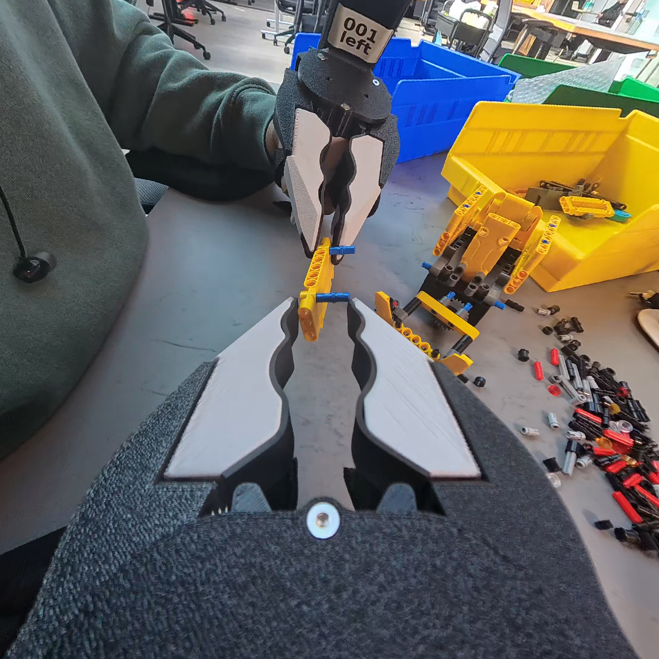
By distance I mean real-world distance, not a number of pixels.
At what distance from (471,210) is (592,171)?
39.3 cm

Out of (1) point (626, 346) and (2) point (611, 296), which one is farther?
(2) point (611, 296)

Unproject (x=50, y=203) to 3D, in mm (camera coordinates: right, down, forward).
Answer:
(-165, -74, 172)

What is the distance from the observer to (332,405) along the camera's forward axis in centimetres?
19.4

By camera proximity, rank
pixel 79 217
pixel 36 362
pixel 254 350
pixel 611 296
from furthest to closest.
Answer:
1. pixel 611 296
2. pixel 79 217
3. pixel 36 362
4. pixel 254 350

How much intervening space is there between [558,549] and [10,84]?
0.287m

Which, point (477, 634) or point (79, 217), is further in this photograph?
point (79, 217)

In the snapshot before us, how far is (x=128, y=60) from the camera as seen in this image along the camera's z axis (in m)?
0.281

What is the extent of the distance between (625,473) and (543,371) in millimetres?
77

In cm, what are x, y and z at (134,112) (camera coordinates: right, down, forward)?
(-19.9, -22.1, 29.8)

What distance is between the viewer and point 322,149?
19.8 cm

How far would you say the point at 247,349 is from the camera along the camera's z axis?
9.9cm

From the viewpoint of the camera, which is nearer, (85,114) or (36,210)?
(36,210)

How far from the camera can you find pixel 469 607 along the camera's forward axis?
0.042 meters

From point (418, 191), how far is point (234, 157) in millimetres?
240

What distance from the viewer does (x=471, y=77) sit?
15.57 inches

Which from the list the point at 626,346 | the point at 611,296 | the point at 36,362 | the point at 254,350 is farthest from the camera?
the point at 611,296

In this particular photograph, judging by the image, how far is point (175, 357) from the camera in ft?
0.654

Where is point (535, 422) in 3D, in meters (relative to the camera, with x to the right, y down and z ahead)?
(0.145, 0.066, 0.208)

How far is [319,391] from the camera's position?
0.653 feet

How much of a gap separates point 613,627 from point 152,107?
42.2cm

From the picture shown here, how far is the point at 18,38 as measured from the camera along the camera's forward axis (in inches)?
6.67

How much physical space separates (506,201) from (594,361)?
157mm
